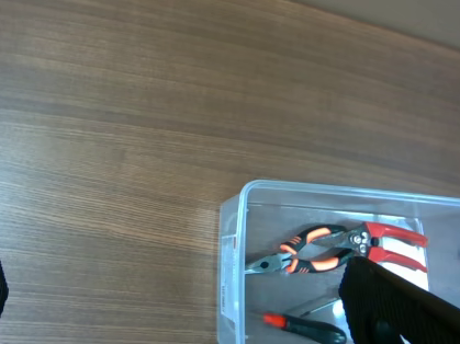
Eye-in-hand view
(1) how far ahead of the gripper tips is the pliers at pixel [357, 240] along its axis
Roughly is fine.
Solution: About 27 centimetres
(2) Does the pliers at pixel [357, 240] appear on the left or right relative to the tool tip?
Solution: Right
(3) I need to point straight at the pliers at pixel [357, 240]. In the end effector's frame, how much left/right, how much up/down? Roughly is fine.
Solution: Right: 22 centimetres and down: 22 centimetres
